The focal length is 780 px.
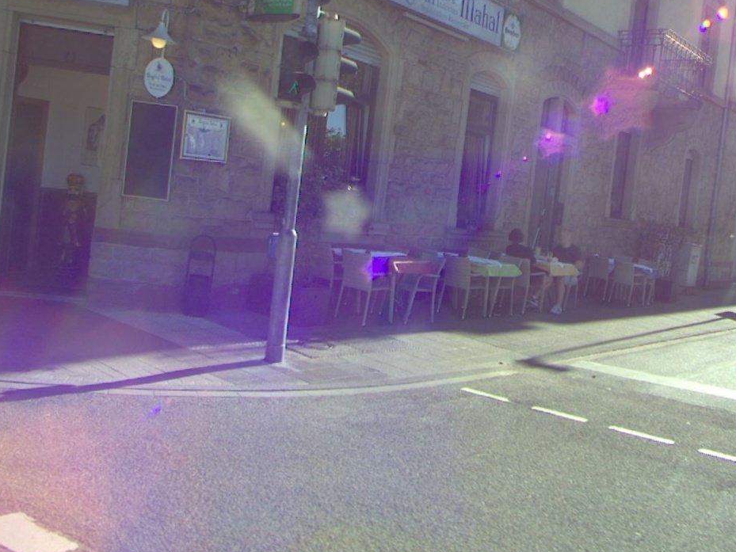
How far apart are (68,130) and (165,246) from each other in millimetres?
2804

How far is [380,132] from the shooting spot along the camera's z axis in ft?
35.2

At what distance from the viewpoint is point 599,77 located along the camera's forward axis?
1510cm

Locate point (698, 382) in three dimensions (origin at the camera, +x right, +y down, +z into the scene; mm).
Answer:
(3693, 1151, 8514)

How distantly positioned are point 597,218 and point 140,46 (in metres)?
10.5

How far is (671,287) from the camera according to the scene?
53.7 feet

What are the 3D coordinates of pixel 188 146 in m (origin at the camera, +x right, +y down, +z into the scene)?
(-1.89, -1.34, 8.47)

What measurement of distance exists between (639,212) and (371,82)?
9130 mm

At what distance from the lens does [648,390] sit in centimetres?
788

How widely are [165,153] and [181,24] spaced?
131cm

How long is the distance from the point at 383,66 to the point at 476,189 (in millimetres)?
3339

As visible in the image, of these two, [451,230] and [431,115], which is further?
[451,230]

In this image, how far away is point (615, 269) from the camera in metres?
15.0

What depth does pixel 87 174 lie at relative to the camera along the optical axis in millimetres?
10225

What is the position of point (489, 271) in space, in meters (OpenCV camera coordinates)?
(1.69, -0.07, 10.72)

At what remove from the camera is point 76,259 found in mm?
10218

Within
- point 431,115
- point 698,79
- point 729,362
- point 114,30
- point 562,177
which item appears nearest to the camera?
point 114,30

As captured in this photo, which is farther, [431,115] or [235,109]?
[431,115]

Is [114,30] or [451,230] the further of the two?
[451,230]

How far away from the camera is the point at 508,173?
1308cm

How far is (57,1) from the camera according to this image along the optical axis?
8137 millimetres

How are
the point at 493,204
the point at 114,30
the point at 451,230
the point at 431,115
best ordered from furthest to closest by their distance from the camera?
the point at 493,204 > the point at 451,230 > the point at 431,115 > the point at 114,30

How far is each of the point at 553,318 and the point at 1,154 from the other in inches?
306
